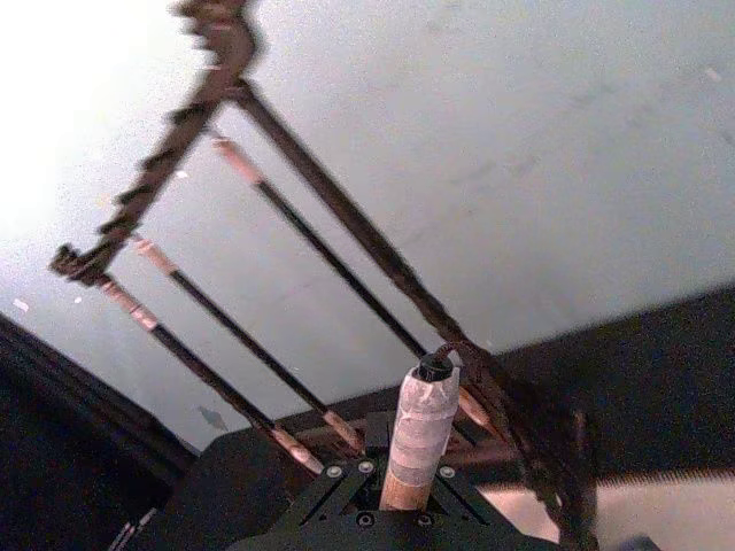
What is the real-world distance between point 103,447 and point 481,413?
95.5 centimetres

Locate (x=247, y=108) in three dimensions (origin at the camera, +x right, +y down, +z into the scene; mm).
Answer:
(-56, -79, 213)

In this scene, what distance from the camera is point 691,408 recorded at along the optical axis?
296 millimetres

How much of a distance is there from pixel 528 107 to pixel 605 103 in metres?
0.049

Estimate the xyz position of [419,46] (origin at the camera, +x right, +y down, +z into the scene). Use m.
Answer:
(0.039, -0.163, 0.318)

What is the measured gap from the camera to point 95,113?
0.469 m

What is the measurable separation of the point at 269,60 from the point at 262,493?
543 mm

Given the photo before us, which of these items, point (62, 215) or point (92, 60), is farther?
point (62, 215)

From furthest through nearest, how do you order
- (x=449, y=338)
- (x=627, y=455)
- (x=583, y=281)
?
1. (x=583, y=281)
2. (x=627, y=455)
3. (x=449, y=338)

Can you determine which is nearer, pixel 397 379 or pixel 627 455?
pixel 627 455

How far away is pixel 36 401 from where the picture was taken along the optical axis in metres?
0.907

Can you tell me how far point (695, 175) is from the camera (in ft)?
1.016

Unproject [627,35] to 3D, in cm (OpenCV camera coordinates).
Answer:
(16.0, -14.7, 27.4)

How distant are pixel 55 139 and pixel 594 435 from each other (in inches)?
24.48

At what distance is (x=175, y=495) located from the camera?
851 millimetres

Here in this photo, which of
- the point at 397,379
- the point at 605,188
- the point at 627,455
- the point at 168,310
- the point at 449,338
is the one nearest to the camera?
the point at 449,338

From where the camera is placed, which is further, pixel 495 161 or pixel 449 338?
pixel 495 161

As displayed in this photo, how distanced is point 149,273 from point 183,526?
41.9 cm

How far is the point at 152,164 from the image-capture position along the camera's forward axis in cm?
25.5

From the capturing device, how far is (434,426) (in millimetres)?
102

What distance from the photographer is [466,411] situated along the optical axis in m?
0.271

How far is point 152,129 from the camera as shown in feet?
1.492

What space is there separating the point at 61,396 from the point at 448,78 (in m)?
0.986
